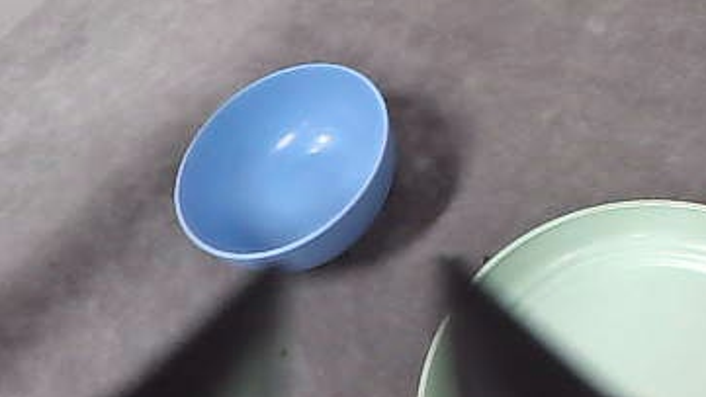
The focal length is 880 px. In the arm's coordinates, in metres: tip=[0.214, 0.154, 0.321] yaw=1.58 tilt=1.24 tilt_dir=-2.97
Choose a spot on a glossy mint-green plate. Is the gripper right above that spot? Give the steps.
Glossy mint-green plate: at (675, 374)
Spot straight below the gripper: below the picture
Gap right in the picture ≈ 0.022 m
Gap up in the picture ≈ 0.131 m
Picture right, in the arm's axes = (cos(yaw), sin(yaw)) = (cos(1.58), sin(1.58)) = (-0.009, 1.000)
Picture up, in the arm's axes = (-sin(yaw), cos(yaw)) = (-1.000, -0.009)
Move = gap right * picture right + gap up * picture up = 0.022 * (-0.009, 1.000) + 0.131 * (-1.000, -0.009) = (-0.131, 0.021) m
New position = tip + move = (0.214, 0.154) + (-0.131, 0.021) = (0.083, 0.175) m
Length of the move = sqrt((-0.131)^2 + 0.021^2) = 0.133 m
Lined up (within 0.02 m)? 0.133 >= 0.02, so no
